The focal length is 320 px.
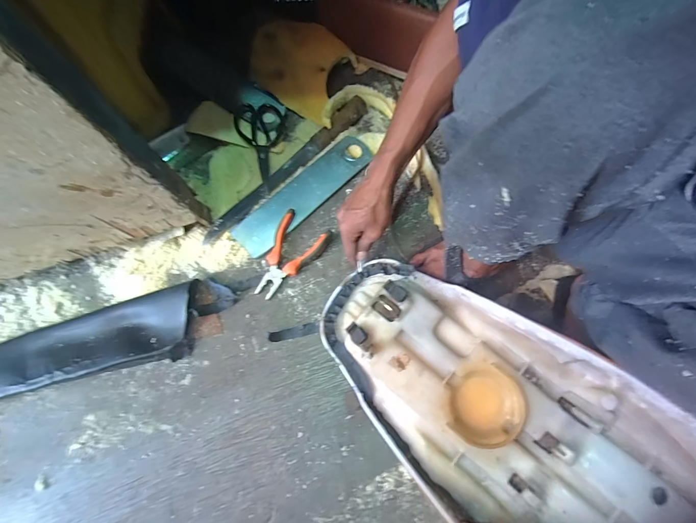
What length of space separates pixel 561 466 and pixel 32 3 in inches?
35.68

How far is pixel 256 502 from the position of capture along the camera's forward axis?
43.4 centimetres

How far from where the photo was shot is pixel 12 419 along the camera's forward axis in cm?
46.9

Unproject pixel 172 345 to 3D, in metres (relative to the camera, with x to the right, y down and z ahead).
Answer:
(-0.268, 0.127, 0.481)

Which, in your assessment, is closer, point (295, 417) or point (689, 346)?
point (689, 346)

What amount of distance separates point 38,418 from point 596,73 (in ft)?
2.396

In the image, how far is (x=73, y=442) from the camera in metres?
0.461

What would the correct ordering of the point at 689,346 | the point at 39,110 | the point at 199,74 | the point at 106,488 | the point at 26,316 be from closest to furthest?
1. the point at 689,346
2. the point at 39,110
3. the point at 106,488
4. the point at 26,316
5. the point at 199,74

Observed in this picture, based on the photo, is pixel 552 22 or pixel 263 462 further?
pixel 263 462

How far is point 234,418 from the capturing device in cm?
47.1

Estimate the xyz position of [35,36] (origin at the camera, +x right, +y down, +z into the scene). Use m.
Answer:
(-0.443, -0.320, 0.447)

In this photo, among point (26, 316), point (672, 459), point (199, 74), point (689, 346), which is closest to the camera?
point (689, 346)

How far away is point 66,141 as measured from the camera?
32.2 cm

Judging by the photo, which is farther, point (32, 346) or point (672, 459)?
point (32, 346)

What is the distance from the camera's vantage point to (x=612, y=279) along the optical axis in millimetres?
368

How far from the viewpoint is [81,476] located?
0.445m

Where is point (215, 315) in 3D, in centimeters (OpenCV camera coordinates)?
(-22.0, 9.0, 52.2)

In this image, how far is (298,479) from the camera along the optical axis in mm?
441

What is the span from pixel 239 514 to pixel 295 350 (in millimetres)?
225

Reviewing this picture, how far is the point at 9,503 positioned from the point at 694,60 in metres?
0.784

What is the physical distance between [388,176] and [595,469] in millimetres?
430

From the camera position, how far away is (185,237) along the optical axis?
0.565 m

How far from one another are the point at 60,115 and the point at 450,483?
0.590 meters
